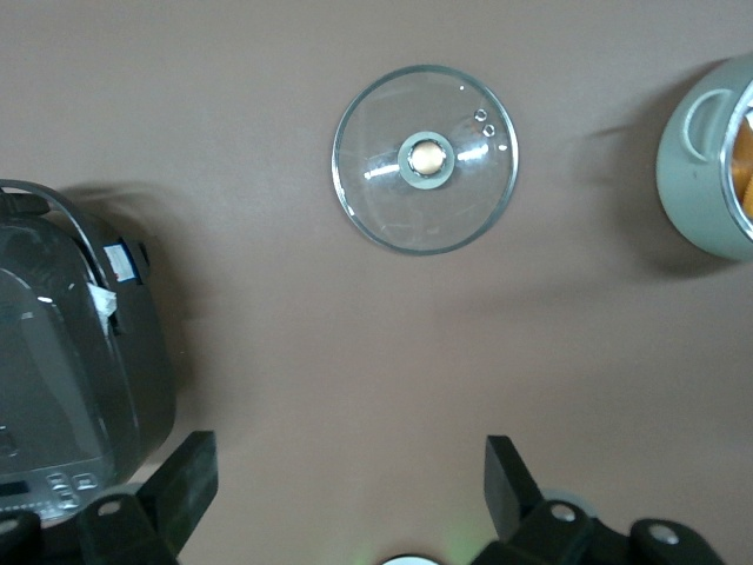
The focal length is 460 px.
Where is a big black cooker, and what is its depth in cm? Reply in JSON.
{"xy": [58, 341], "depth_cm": 46.5}
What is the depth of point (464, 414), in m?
0.660
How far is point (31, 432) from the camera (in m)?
0.485
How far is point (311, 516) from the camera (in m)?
0.699
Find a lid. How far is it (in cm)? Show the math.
Pixel: (425, 158)
Edges: (424, 65), (424, 253)
Apparent span = 253 − 65 = 188 px
True span ≈ 24.0 cm
Distance = focal length × true span ÷ apparent span = 460 × 24.0 ÷ 188 = 58.7 cm
